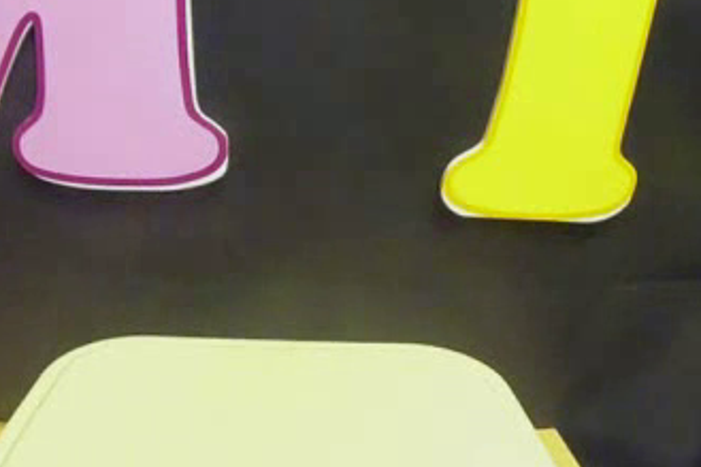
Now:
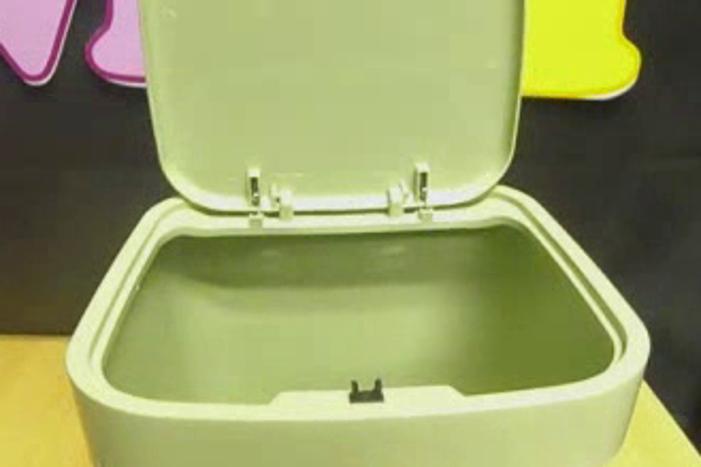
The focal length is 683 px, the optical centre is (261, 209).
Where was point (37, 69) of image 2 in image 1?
out of view
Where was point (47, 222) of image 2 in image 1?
out of view
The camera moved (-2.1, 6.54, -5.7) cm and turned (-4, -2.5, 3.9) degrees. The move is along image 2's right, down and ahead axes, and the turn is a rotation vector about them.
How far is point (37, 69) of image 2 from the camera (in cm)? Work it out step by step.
Match in image 1: out of view, so can't triangulate
Depth ≈ 53.7 cm
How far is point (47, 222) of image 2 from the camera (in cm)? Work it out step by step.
Match in image 1: out of view, so can't triangulate
Depth ≈ 63.5 cm
